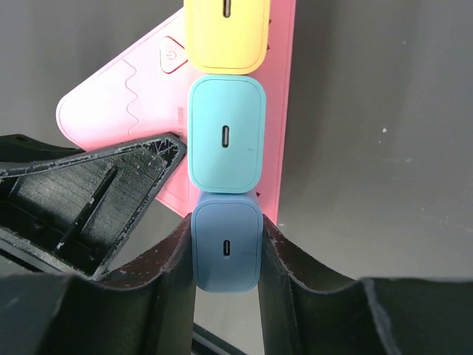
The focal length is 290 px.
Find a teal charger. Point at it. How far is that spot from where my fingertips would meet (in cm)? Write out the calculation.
Where the fingertips would meet: at (229, 219), depth ~ 14.9 cm
Teal charger: at (227, 103), depth ~ 9.6 cm
Ahead = object depth - fingertip depth = 9.6 - 14.9 = -5.3 cm
Right of the fingertips ~ 0.1 cm
Down from the fingertips ~ -4.5 cm
Total distance = sqrt(ahead**2 + right**2 + down**2) = sqrt((-5.3)**2 + 0.1**2 + (-4.5)**2) = 7.0 cm
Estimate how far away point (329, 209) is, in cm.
19.0
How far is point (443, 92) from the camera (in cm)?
14.4
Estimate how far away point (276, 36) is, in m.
0.116
